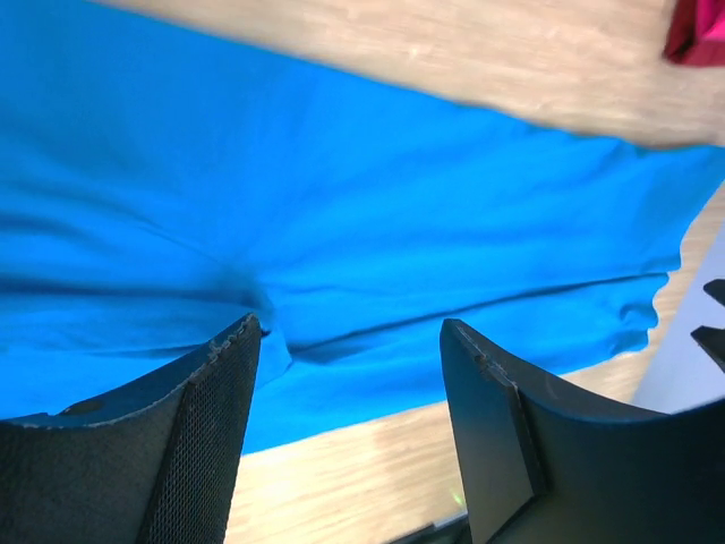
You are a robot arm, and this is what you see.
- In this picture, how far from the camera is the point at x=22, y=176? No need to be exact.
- 17 centimeters
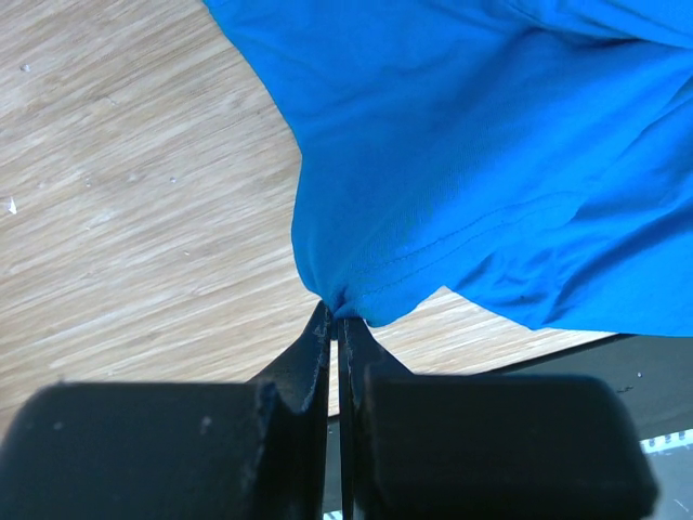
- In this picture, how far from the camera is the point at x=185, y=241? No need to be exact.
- 23 centimeters
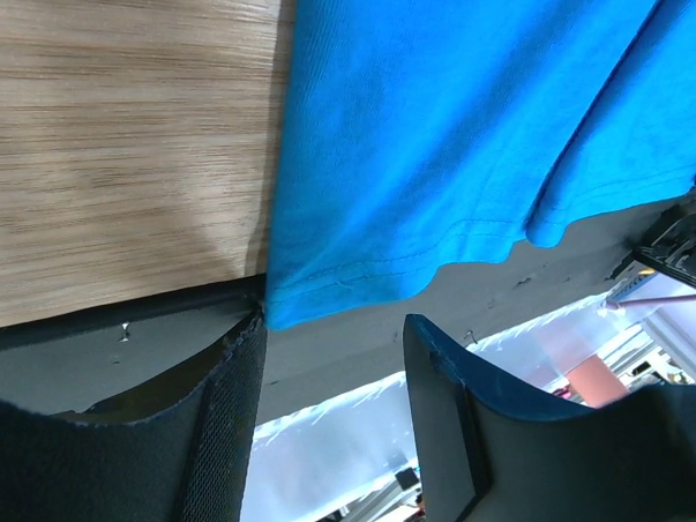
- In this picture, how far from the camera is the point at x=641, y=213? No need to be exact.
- 27 centimeters
